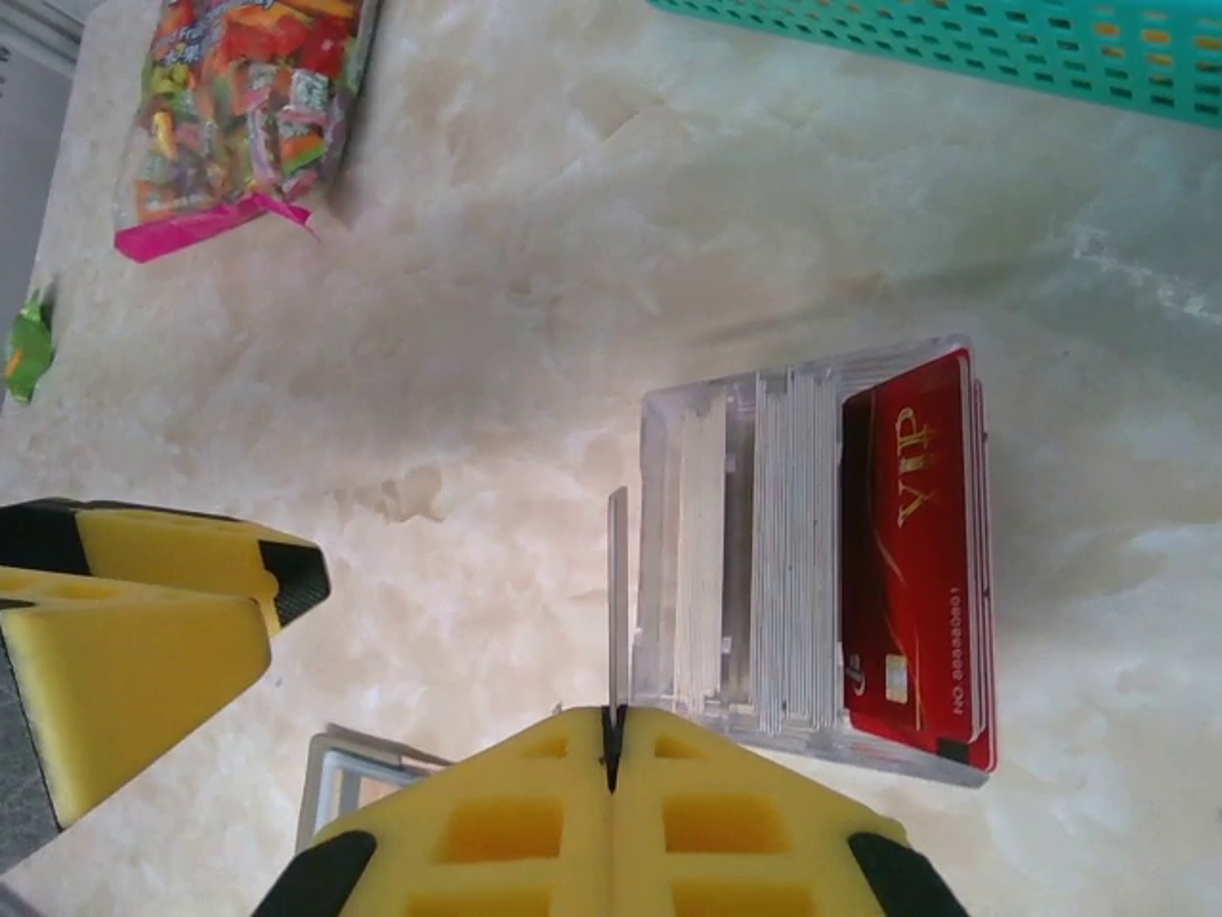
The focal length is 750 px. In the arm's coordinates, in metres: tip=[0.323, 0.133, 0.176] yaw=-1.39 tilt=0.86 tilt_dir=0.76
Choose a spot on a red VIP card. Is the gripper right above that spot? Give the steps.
Red VIP card: pixel (905, 583)
Where the gripper would land: (841, 701)
Error right in the picture ≈ 0.016 m
Error up in the picture ≈ 0.027 m
Picture right, in the arm's axes = (cos(yaw), sin(yaw)) = (cos(-1.39), sin(-1.39)) = (0.180, -0.984)
Picture up, in the arm's axes = (-sin(yaw), cos(yaw)) = (0.984, 0.180)
Move = error right · picture right + error up · picture up = 0.016 · (0.180, -0.984) + 0.027 · (0.984, 0.180) = (0.029, -0.011) m
Target = tip + move = (0.323, 0.133) + (0.029, -0.011) = (0.352, 0.122) m
Length of the move = √(0.029² + (-0.011)²) = 0.031 m
Lined up (within 0.02 m)? 0.031 ≥ 0.02, so no
